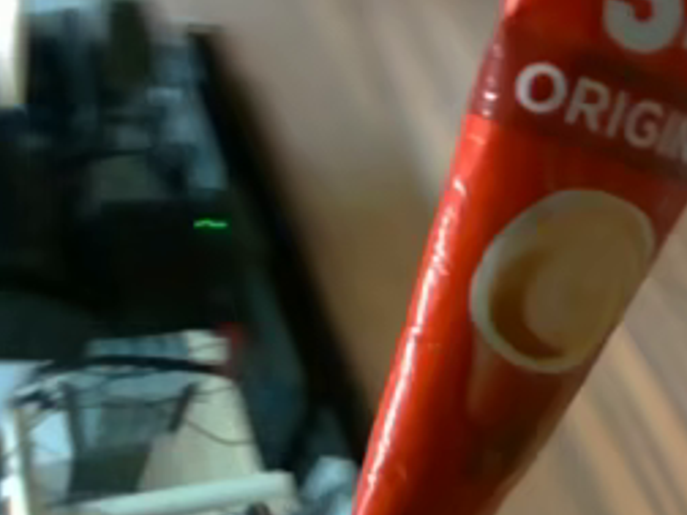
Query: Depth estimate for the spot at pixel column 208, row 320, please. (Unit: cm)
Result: ~38.3 cm
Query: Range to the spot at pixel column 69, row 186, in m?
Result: ~0.376 m
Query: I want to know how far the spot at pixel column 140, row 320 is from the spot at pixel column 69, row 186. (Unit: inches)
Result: ~2.5 in
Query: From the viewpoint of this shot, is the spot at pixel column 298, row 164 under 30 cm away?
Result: No
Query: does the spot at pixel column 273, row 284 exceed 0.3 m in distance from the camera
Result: Yes
